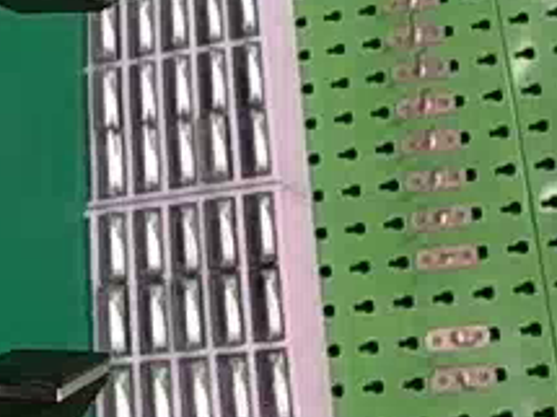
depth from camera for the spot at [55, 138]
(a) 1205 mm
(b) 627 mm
(b)
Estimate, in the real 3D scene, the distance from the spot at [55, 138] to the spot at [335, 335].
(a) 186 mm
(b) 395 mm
(b)
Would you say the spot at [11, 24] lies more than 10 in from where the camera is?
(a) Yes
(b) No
(a)
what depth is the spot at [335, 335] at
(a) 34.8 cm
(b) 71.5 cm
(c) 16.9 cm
(b)
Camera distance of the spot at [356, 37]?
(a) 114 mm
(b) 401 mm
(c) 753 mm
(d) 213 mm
(c)
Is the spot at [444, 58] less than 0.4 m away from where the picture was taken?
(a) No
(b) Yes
(a)
